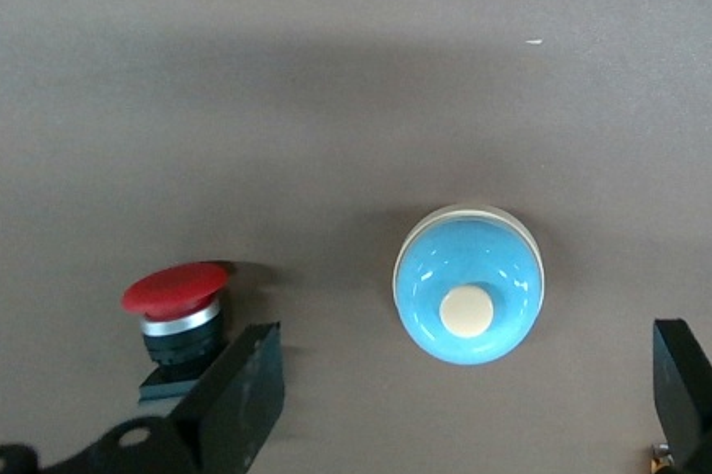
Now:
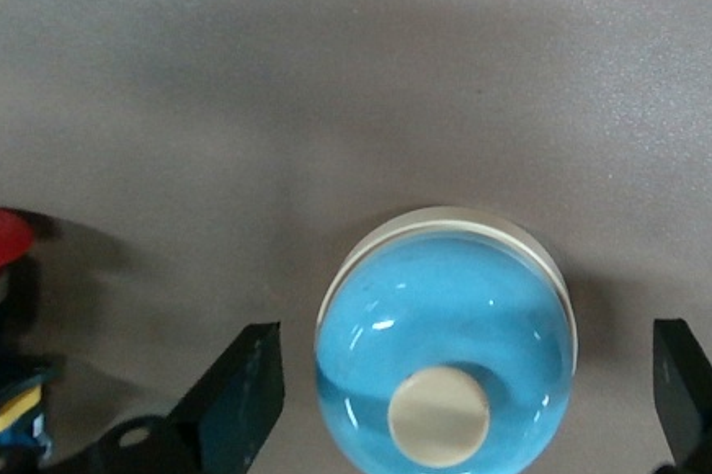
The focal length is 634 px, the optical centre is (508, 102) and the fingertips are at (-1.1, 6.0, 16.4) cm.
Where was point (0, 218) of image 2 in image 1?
[206, 267]
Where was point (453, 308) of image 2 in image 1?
[464, 256]
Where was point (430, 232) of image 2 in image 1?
[446, 220]
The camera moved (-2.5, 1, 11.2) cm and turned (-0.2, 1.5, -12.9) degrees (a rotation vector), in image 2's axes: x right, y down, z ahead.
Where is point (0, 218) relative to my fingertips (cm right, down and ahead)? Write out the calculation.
Match in image 1: (206, 267)
Lens distortion: small
Corrected for the turn = (206, 267) rotated by (0.2, -1.5, 12.9) degrees = (156, 193)
Shift in x = 156 - 0 = 156 px
Pixels from centre = 156 - 508 = -352 px
Depth = (focal length * move right - pixels from centre * move ahead) / shift = (634 * (-2.5) - (-352) * 11.2) / 156 = (-1585 - (-3942.4)) / 156 = 2357.4 / 156 = 15.1 cm
Right of the camera = (x - centre x) * depth / focal length = (0 - 508) * 15.1 / 634 = -12.1 cm
Down from the camera = (y - centre y) * depth / focal length = (218 - 102) * 15.1 / 634 = 2.8 cm
From the fingertips = (right, down, depth) - fingertips = (-12.1, 2.8, 15.1) - (-1.1, 6.0, 16.4) = (-11.0, -3.2, -1.3) cm
Would closing now pinch that exact spot? no
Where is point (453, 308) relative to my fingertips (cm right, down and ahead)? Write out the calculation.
Match in image 1: (464, 256)
Lens distortion: small
Corrected for the turn = (464, 256) rotated by (0.2, -1.5, 12.9) degrees = (414, 239)
Shift in y = 239 - 308 = -69 px
Pixels from centre = 239 - 102 = 137 px
Depth = (focal length * move down - pixels from centre * move ahead) / shift = (634 * 1 - 137 * 11.2) / (-69) = (634 - 1534.4) / (-69) = -900.4 / (-69) = 13.0 cm
Right of the camera = (x - centre x) * depth / focal length = (453 - 508) * 13.0 / 634 = -1.1 cm
Down from the camera = (y - centre y) * depth / focal length = (308 - 102) * 13.0 / 634 = 4.2 cm
From the fingertips = (right, down, depth) - fingertips = (-1.1, 4.2, 13.0) - (-1.1, 6.0, 16.4) = (0.0, -1.8, -3.4) cm
Would closing now pinch that exact spot? no
